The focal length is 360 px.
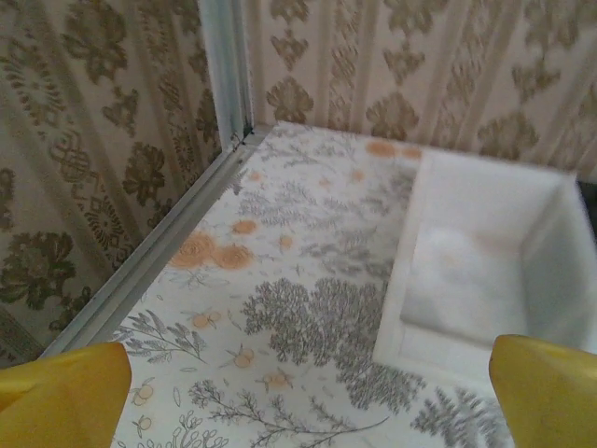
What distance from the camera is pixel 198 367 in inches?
10.04

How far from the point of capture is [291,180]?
16.22 inches

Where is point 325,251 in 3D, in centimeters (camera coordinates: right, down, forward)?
(2.1, 2.5, 33.5)

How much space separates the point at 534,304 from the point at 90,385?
0.306 metres

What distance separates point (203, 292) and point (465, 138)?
369 millimetres

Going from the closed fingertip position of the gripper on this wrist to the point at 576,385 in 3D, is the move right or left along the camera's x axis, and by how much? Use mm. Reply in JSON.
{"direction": "right", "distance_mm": 49}

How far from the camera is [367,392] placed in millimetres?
243

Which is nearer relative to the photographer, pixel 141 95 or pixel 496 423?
pixel 496 423

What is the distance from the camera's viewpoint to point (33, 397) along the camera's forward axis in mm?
65

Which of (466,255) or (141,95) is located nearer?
(466,255)

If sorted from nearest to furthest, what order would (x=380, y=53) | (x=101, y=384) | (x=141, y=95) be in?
(x=101, y=384) < (x=141, y=95) < (x=380, y=53)

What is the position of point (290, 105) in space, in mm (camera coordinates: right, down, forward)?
(-16, -167, 508)

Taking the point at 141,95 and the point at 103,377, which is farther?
the point at 141,95

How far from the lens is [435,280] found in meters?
0.311

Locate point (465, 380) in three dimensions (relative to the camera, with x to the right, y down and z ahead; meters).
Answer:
(0.099, 0.095, 0.219)

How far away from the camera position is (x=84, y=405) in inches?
3.03

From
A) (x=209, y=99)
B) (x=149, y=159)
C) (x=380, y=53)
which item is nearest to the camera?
(x=149, y=159)

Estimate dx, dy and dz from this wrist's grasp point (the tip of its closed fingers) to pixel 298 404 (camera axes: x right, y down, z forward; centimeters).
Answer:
(-0.4, 8.4, 14.4)

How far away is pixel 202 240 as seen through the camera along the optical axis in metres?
0.344

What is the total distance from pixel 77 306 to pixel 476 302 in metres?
0.355

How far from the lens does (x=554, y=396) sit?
0.233 feet

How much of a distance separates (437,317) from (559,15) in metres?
0.316

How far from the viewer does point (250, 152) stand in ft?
1.572

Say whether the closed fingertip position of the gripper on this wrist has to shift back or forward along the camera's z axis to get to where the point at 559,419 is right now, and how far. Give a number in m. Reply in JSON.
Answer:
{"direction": "back", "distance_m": 0.024}

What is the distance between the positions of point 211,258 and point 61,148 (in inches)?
5.85

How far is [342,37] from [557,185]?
0.924ft

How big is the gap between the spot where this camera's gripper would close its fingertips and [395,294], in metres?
0.146
